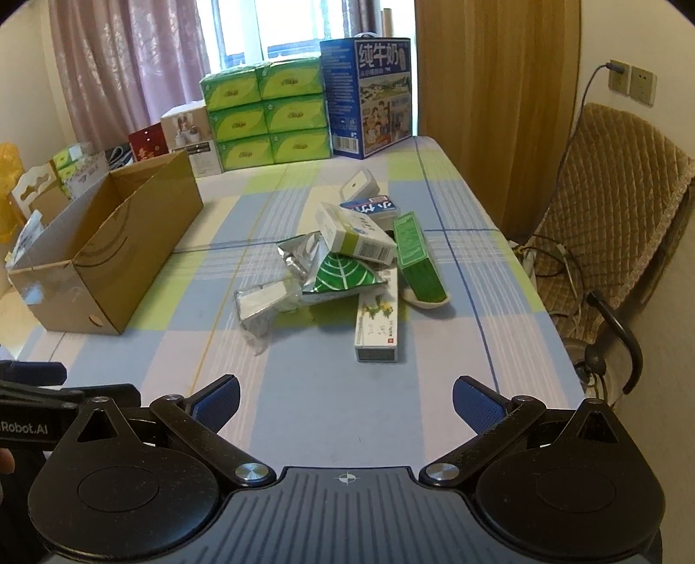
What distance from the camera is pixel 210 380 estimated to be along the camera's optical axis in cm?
30.5

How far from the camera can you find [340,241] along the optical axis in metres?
0.33

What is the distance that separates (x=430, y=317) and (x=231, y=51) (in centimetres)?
181.8

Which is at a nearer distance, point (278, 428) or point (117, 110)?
point (278, 428)

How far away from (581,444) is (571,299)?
34.78 inches

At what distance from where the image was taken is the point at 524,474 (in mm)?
50

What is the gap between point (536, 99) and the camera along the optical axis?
66.5 cm

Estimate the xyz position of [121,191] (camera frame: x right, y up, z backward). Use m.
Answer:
(-0.481, 0.231, -0.546)

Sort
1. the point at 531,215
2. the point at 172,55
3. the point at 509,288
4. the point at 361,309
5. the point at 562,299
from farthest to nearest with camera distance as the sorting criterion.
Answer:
1. the point at 172,55
2. the point at 531,215
3. the point at 562,299
4. the point at 509,288
5. the point at 361,309

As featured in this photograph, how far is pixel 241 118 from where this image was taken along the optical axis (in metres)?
0.61

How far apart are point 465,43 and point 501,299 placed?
0.69 m

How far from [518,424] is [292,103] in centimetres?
70.4

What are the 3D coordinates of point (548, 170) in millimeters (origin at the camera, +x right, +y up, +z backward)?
(637, 408, -821)

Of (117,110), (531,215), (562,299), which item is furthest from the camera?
(117,110)

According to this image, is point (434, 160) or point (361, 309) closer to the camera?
point (361, 309)

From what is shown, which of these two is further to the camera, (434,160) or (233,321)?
(434,160)

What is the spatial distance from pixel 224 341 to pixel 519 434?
12.94 inches

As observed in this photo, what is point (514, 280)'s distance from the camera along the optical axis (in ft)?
1.22

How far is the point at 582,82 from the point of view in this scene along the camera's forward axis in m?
0.58

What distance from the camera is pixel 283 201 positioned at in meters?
0.56

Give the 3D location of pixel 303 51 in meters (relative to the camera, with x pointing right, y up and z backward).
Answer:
(-0.228, 1.321, -1.344)

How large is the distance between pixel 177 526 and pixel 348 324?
0.31m

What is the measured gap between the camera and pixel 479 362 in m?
0.29
